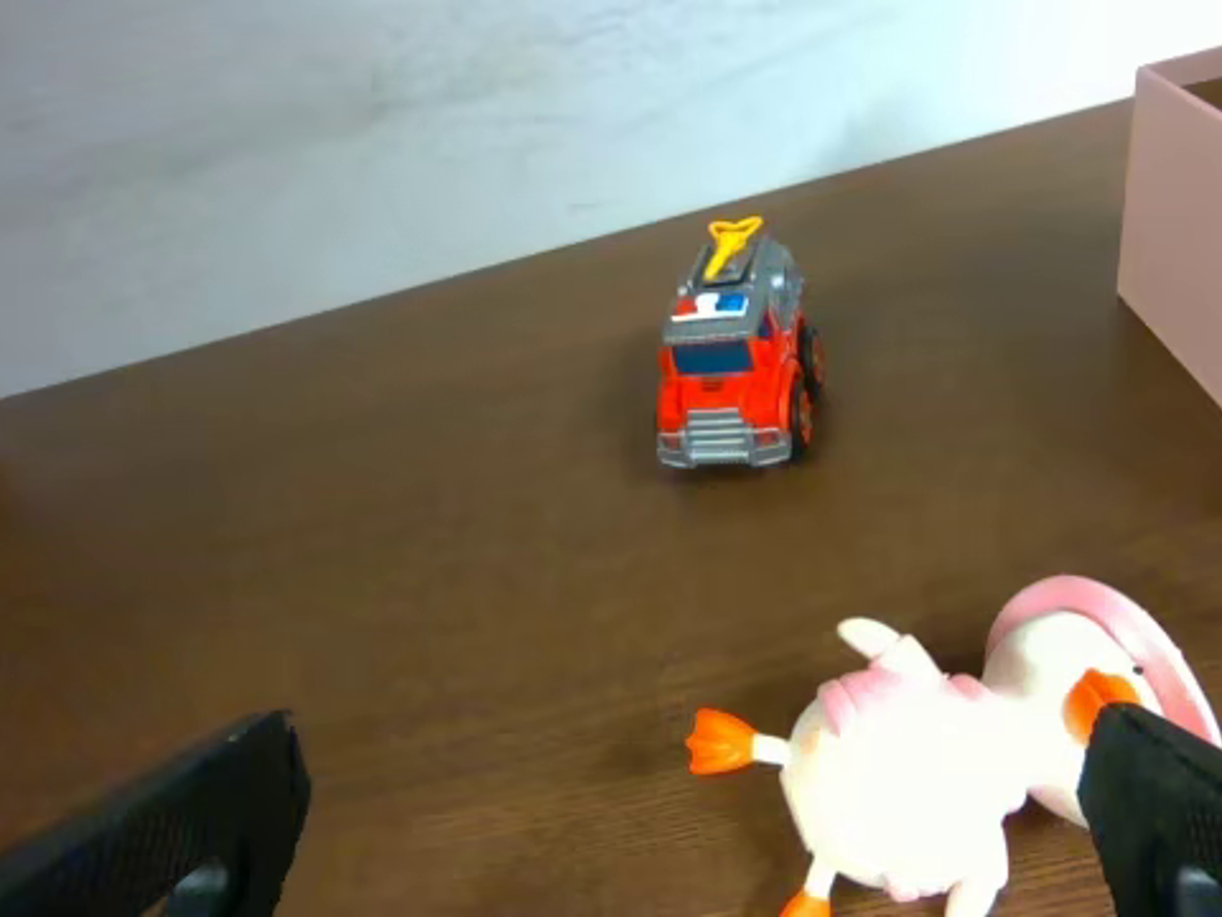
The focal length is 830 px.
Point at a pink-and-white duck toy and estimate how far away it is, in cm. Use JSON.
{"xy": [920, 750], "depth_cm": 19.2}
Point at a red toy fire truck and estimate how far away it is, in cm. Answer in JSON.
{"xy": [739, 390], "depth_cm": 32.5}
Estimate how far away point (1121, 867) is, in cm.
8.8
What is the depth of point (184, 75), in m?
0.514
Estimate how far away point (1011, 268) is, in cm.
42.9
